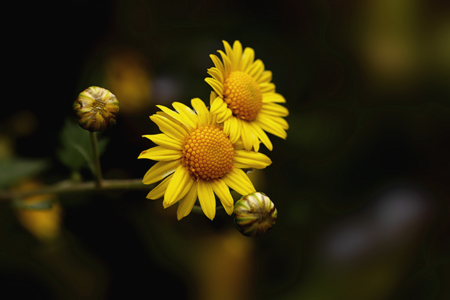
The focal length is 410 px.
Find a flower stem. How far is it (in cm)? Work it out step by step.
Location: (96, 160)
Endpoints: (93, 132), (99, 187)
Size in the image = √((99 − 93)² + (187 − 132)²) = 55 px
Physical size ≈ 1.4 cm
Distance from the camera = focal length × physical size ÷ size in the image = 410 × 1.4 ÷ 55 = 10.4 cm
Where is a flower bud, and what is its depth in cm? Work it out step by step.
Location: (96, 109)
Endpoints: (78, 123), (114, 95)
Size in the image = √((114 − 78)² + (123 − 95)²) = 46 px
Physical size ≈ 1.0 cm
Distance from the camera = focal length × physical size ÷ size in the image = 410 × 1.0 ÷ 46 = 8.9 cm
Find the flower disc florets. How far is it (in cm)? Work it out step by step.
Location: (207, 153)
Endpoints: (201, 125), (213, 178)
Size in the image = √((213 − 201)² + (178 − 125)²) = 54 px
Physical size ≈ 1.3 cm
Distance from the camera = focal length × physical size ÷ size in the image = 410 × 1.3 ÷ 54 = 9.9 cm
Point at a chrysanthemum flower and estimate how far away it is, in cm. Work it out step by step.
Location: (196, 160)
Endpoints: (150, 117), (242, 194)
Size in the image = √((242 − 150)² + (194 − 117)²) = 120 px
Physical size ≈ 2.9 cm
Distance from the camera = focal length × physical size ÷ size in the image = 410 × 2.9 ÷ 120 = 9.9 cm
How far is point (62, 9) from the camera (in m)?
0.150
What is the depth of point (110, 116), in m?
0.097
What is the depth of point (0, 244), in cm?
14.1
